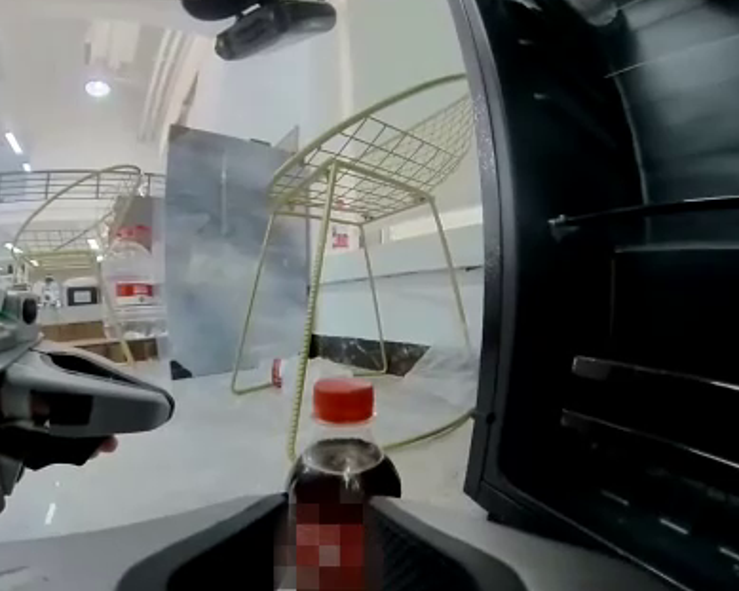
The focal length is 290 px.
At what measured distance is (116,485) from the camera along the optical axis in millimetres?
206

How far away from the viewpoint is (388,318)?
2.753 ft

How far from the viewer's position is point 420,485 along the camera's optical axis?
0.914 ft

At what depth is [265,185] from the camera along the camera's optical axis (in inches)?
38.34

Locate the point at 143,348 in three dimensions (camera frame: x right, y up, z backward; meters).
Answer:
(-1.000, -0.200, -1.028)

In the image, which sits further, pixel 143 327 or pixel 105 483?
pixel 143 327

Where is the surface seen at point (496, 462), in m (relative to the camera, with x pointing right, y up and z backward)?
(0.107, -0.128, -0.200)

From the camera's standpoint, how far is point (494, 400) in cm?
21.1

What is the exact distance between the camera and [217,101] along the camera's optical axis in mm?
2130

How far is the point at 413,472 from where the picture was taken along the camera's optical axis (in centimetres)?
30.8

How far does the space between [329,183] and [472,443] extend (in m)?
0.374

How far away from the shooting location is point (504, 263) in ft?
0.709

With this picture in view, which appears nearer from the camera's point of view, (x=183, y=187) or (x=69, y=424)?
(x=69, y=424)

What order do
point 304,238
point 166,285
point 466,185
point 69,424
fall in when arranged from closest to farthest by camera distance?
point 69,424, point 166,285, point 466,185, point 304,238

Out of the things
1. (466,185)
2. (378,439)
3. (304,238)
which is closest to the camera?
(378,439)

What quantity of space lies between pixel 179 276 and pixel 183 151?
1.333 ft

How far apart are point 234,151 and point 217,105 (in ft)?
6.138

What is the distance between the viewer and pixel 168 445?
32.1 centimetres

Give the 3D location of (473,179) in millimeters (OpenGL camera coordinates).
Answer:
(334, 373, -911)

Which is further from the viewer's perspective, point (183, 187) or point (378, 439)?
point (183, 187)

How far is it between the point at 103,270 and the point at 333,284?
1.001m

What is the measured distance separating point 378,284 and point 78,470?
810 millimetres

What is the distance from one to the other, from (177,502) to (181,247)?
0.756 m
